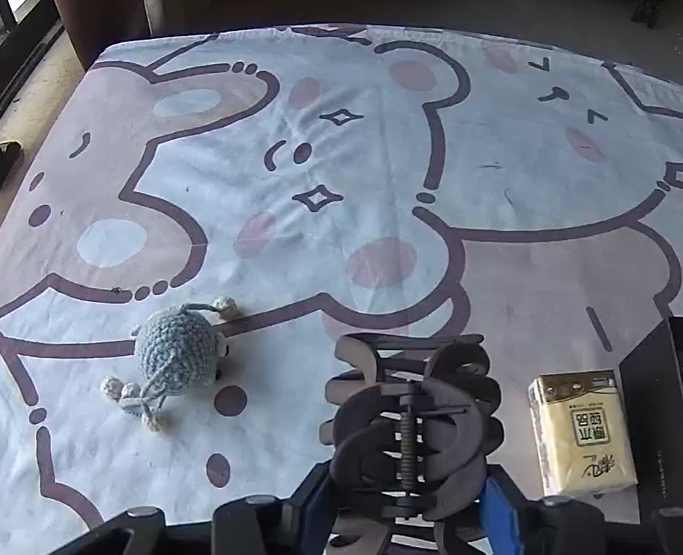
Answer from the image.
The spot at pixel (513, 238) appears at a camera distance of 394 mm.
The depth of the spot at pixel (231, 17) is 909 mm.
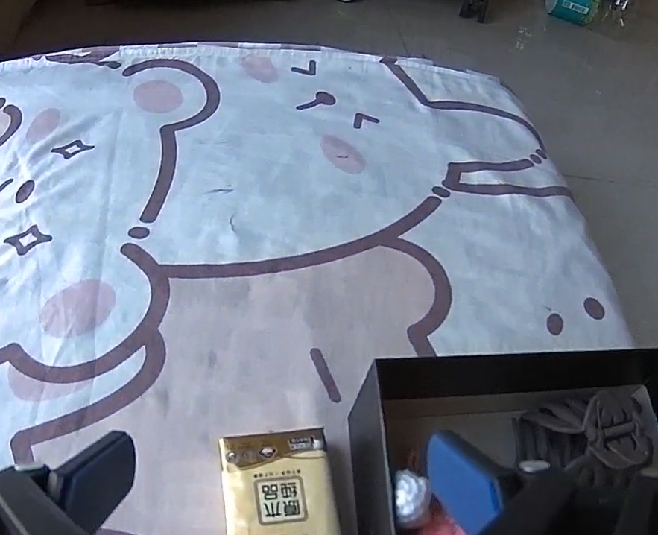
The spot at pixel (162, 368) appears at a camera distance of 311 mm.
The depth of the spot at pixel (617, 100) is 952 mm.
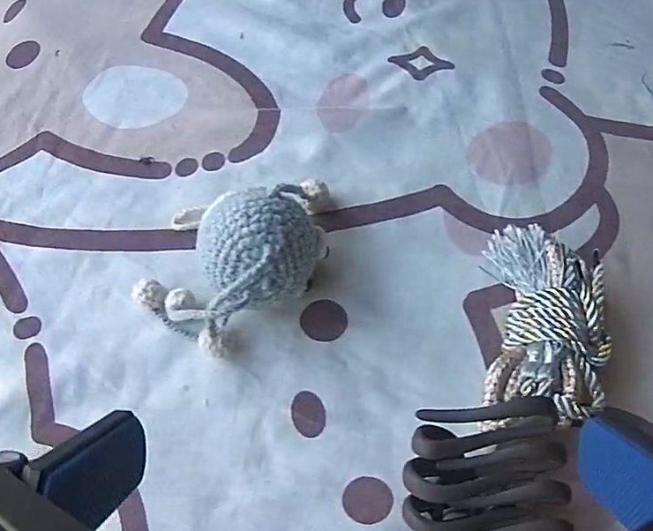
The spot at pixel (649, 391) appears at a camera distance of 293 mm.
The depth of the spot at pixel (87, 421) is 283 mm.
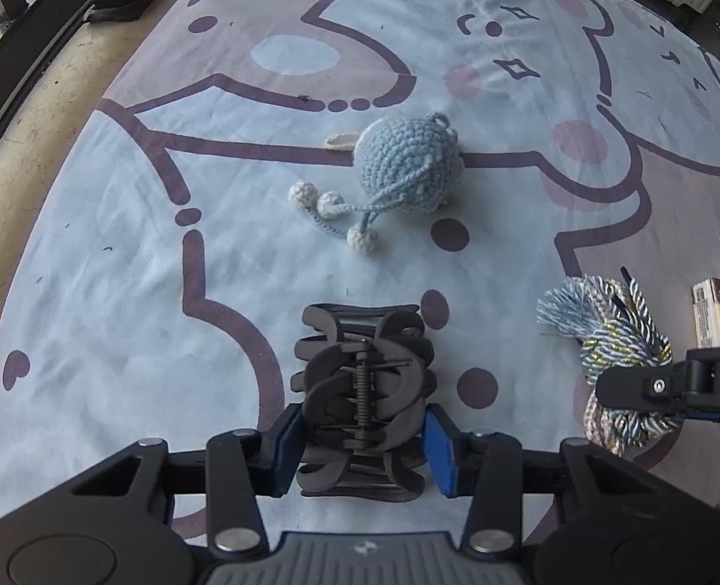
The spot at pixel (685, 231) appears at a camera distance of 259 mm.
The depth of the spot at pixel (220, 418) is 194 mm.
